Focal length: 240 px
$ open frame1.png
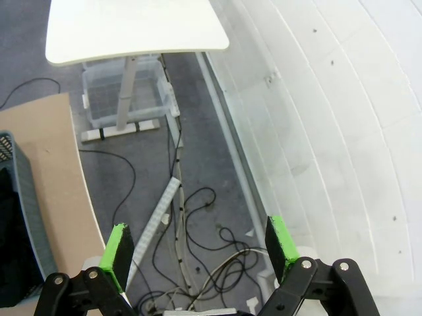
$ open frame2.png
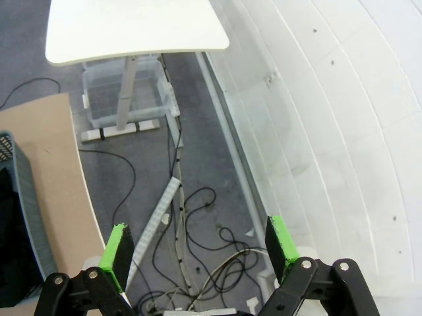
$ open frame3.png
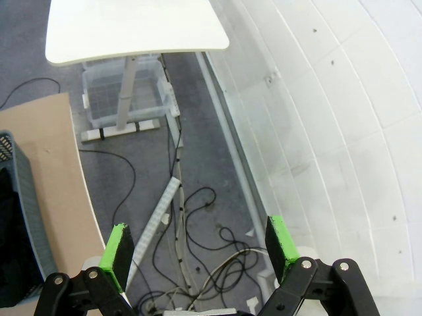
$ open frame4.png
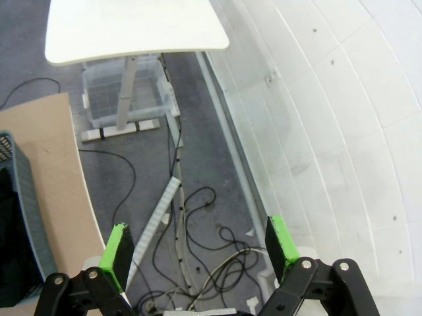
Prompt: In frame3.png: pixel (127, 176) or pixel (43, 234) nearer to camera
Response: pixel (43, 234)

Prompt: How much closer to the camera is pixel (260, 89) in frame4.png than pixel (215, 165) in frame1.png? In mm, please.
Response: 247 millimeters

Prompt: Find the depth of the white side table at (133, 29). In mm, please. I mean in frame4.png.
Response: 615 millimeters

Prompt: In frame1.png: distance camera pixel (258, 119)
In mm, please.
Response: 1427 millimeters

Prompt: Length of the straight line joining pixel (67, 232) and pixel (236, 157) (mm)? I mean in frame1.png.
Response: 1323 millimeters

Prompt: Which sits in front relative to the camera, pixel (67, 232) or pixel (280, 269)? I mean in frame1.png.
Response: pixel (280, 269)

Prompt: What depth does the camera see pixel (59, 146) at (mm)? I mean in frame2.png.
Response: 463 millimeters

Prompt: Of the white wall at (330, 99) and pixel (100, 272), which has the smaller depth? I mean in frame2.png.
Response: pixel (100, 272)

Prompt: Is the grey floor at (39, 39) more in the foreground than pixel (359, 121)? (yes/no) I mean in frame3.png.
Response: no

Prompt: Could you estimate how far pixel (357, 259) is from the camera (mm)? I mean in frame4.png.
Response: 971 millimeters

